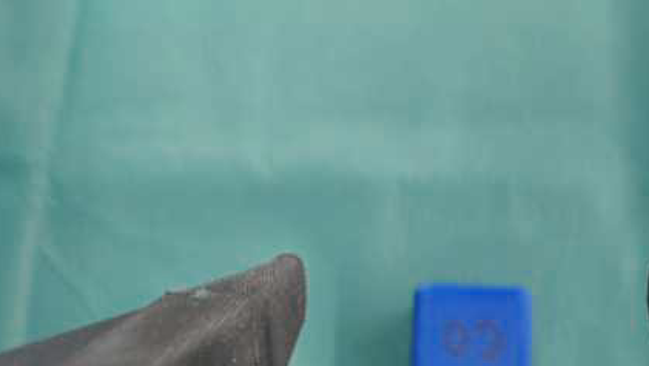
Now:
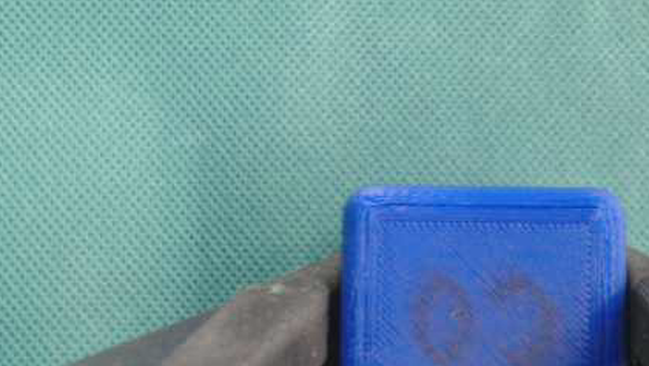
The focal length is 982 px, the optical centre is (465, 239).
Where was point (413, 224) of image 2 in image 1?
[434, 301]
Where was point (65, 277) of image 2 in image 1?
hidden
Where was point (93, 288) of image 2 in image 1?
hidden
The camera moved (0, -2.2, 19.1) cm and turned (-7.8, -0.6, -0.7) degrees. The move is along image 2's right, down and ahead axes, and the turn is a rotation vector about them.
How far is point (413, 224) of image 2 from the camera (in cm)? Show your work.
In image 1: (434, 301)
Lens distortion: small
Without the rotation = (434, 301) rotated by (7.8, 0.6, 0.7) degrees = (444, 167)
Shift in y = 167 - 224 = -57 px
Pixels from centre = 167 - 239 = -72 px
Depth = (focal length * move down - pixels from centre * move ahead) / shift = (982 * (-2.2) - (-72) * 19.1) / (-57) = (-2160.4 - (-1375.2)) / (-57) = -785.2 / (-57) = 13.8 cm
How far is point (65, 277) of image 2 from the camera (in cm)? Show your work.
In image 1: hidden, so can't triangulate
Estimated depth: about 16.6 cm
